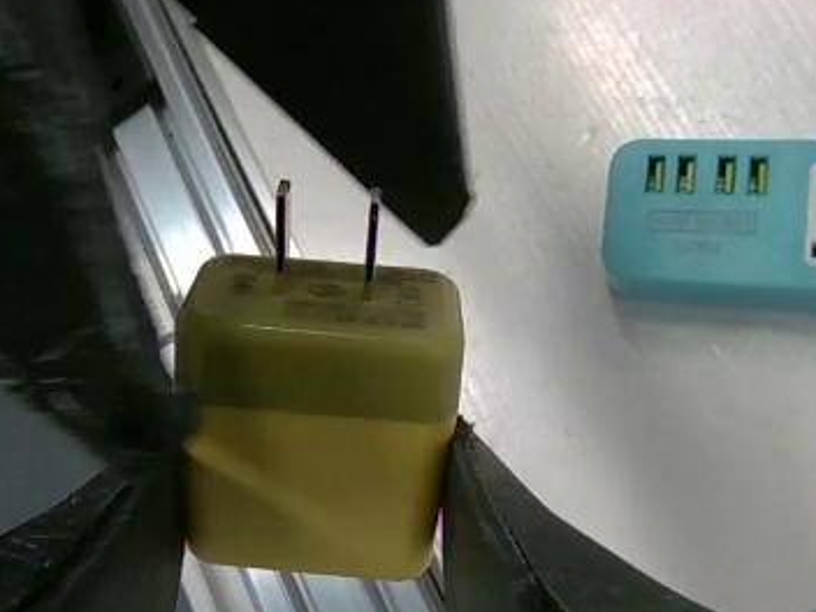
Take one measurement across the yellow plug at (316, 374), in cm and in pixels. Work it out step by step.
True size ~ 4.8 cm
Endpoints: (299, 571), (326, 262)
Apparent size = sqrt((326 - 299)**2 + (571 - 262)**2) = 310 px
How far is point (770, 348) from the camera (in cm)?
30.5
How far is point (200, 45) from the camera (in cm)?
41.1
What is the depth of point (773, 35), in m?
0.323
